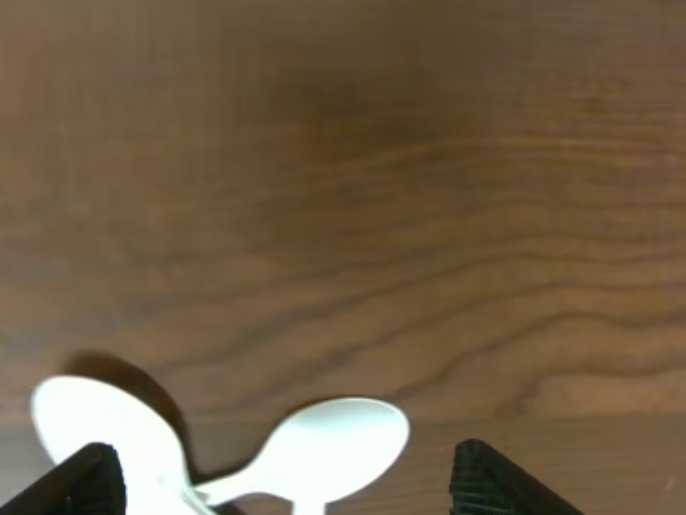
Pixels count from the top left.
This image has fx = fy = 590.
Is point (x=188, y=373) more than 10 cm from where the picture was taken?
Yes.
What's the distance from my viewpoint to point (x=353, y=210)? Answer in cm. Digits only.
25.2
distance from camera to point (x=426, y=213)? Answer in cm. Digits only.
26.0
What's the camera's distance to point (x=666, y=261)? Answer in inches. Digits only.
11.2
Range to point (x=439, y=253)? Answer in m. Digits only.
0.259
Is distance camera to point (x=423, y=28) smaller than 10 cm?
No.
